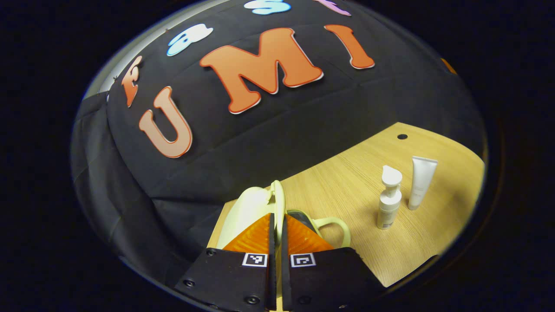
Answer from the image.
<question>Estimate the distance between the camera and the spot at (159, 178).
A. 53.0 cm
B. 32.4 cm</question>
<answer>B</answer>
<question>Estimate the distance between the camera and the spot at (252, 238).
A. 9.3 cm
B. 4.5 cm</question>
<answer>A</answer>
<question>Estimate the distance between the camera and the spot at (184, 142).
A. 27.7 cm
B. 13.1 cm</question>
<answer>A</answer>
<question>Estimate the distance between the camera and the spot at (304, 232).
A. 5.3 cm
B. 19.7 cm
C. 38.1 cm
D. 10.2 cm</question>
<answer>D</answer>
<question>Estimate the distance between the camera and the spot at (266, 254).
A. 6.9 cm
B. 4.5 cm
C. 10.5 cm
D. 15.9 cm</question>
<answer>A</answer>
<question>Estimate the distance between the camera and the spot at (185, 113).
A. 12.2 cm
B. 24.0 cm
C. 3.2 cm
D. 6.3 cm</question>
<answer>B</answer>
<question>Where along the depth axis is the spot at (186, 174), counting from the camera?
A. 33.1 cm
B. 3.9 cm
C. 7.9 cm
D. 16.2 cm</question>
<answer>A</answer>
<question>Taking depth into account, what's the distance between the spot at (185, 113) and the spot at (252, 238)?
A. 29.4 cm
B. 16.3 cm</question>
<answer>A</answer>
